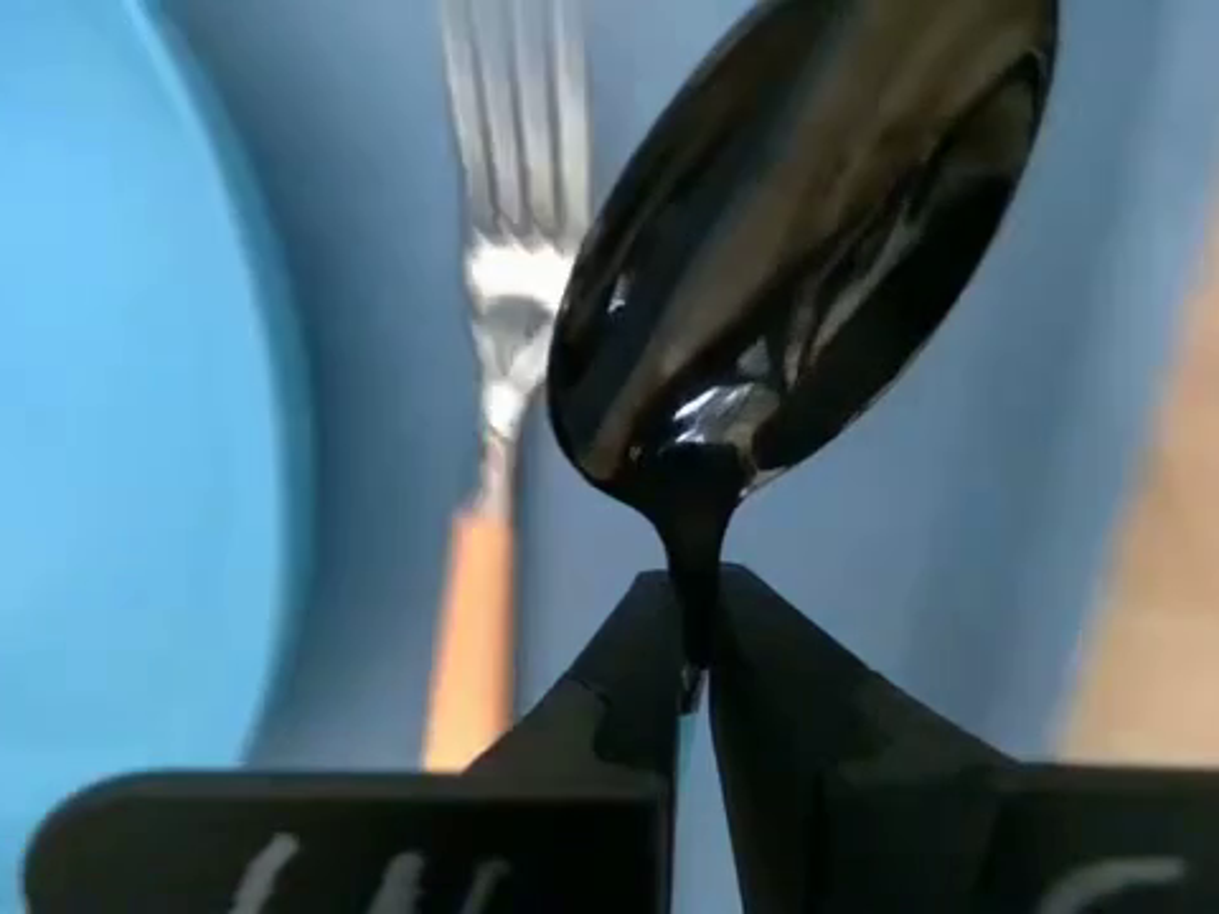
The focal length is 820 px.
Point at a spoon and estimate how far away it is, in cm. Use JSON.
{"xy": [793, 229], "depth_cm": 8.9}
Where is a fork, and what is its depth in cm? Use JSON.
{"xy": [511, 39], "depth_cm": 14.5}
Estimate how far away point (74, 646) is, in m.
0.207
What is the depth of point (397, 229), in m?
0.160
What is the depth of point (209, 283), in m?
0.167
